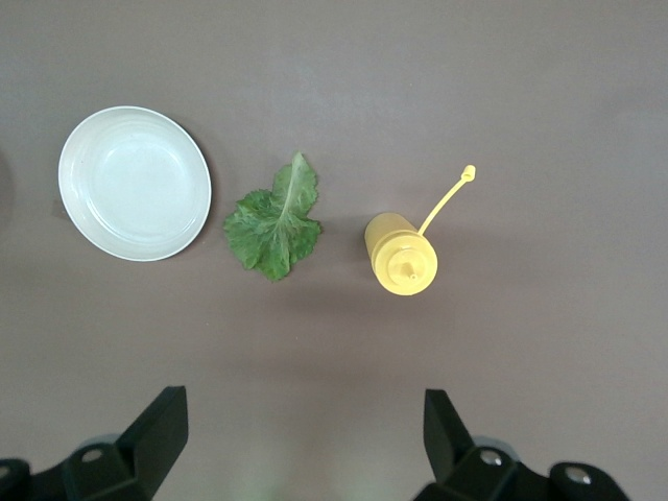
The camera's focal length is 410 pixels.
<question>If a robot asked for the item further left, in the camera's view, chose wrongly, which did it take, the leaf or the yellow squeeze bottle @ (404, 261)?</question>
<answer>the yellow squeeze bottle</answer>
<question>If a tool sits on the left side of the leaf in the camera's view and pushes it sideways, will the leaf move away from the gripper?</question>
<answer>no</answer>
